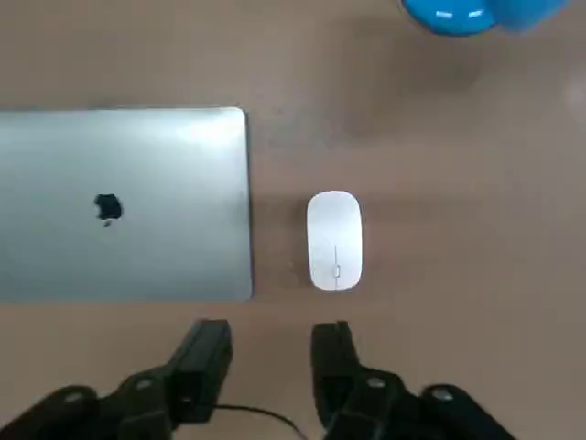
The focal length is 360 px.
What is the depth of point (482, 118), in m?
0.373
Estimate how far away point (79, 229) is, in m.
0.391
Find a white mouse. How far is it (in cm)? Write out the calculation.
Location: (334, 219)
Endpoints: (332, 191), (337, 289)
Apparent span = √((337 - 332)² + (289 - 191)²) = 98 px
Real span ≈ 11.1 cm
Distance from the camera = focal length × real span / apparent span = 360 × 11.1 / 98 = 40.8 cm
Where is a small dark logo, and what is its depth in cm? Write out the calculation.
Location: (108, 203)
Endpoints: (105, 194), (112, 220)
Apparent span = √((112 - 105)² + (220 - 194)²) = 27 px
Real span ≈ 2.9 cm
Distance from the camera = focal length × real span / apparent span = 360 × 2.9 / 27 = 38.7 cm
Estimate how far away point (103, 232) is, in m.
0.391
